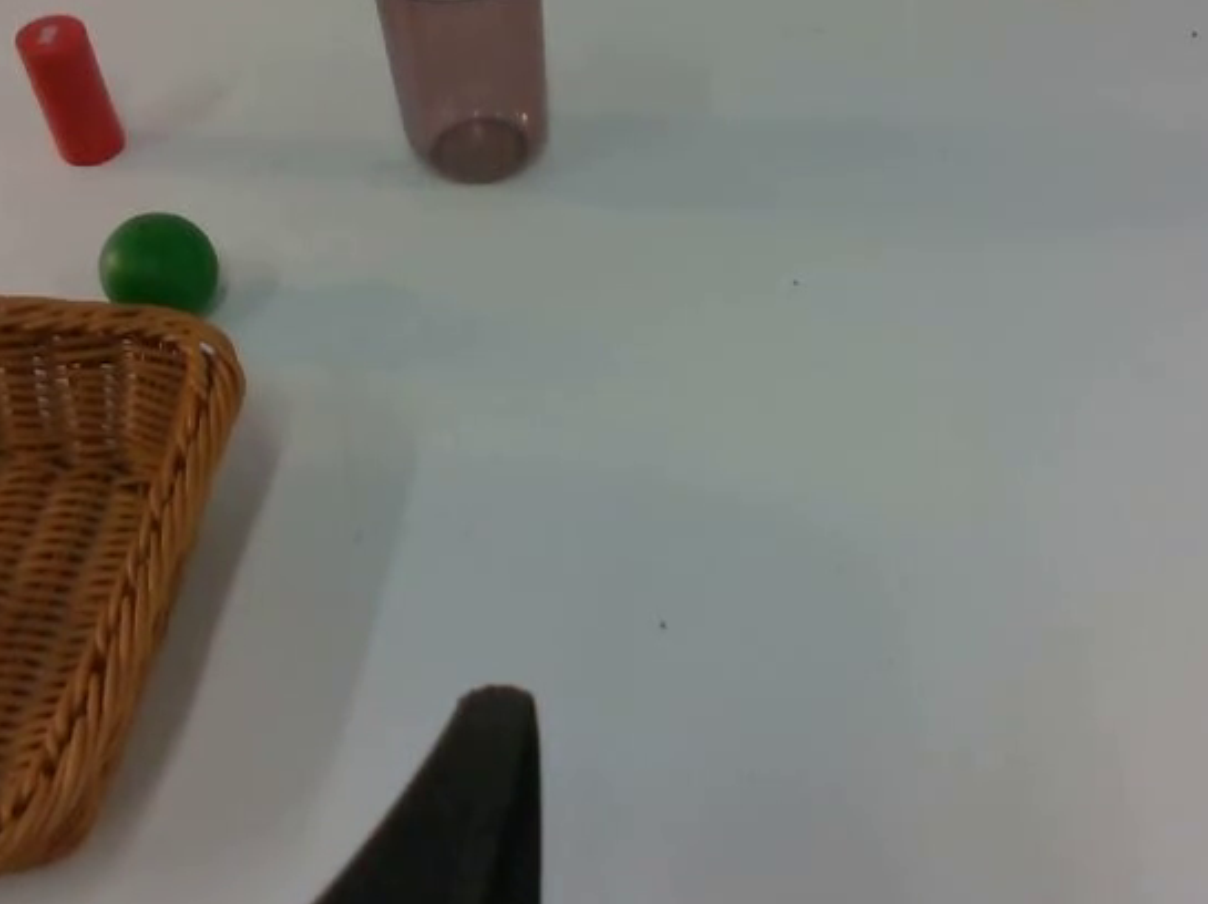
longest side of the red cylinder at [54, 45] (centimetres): 6.6
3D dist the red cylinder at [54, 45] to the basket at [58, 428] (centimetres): 19.2
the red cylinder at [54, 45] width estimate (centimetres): 2.9
